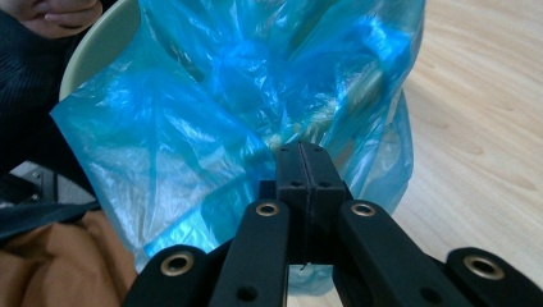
| the spot at (432, 87) behind the spot at (347, 100) (depth) | 0.209 metres |
| the spot at (516, 87) behind the spot at (441, 233) (depth) | 0.056 metres |
| line length the spot at (69, 192) to the spot at (68, 221) | 1.074 metres |
| farther from viewpoint the spot at (477, 152) vs the spot at (69, 192) | the spot at (69, 192) |
| the spot at (68, 221) depth | 0.386 metres |
| measured distance the spot at (516, 87) to the spot at (347, 100) | 0.302 metres |
| the spot at (477, 152) ↔ the spot at (441, 233) distance | 0.096 metres |
